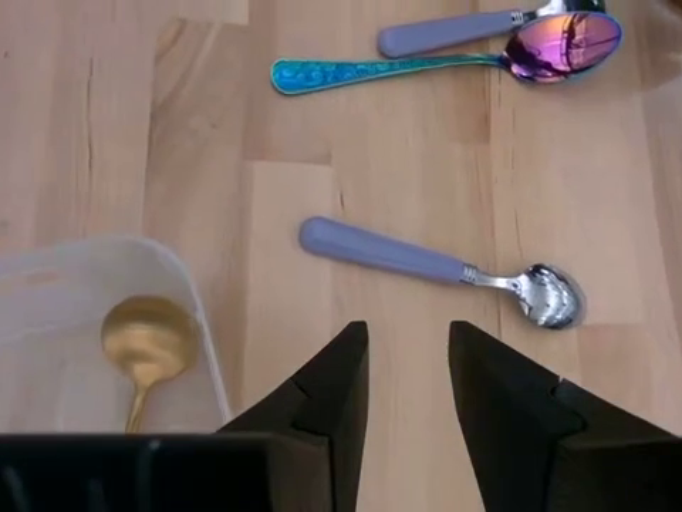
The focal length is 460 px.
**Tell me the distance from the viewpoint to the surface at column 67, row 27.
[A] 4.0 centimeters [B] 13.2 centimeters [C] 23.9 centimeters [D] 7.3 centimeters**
C

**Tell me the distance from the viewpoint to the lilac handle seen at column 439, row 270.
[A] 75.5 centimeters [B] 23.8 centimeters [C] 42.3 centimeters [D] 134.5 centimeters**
B

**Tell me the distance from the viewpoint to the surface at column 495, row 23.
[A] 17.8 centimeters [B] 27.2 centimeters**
B

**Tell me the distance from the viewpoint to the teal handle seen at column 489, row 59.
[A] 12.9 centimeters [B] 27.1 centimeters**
B

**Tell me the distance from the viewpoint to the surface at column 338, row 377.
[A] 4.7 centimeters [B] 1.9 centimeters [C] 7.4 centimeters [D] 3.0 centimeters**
C

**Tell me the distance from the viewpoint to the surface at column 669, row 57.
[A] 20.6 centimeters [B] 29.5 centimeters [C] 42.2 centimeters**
B

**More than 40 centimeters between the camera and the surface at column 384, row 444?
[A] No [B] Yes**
A

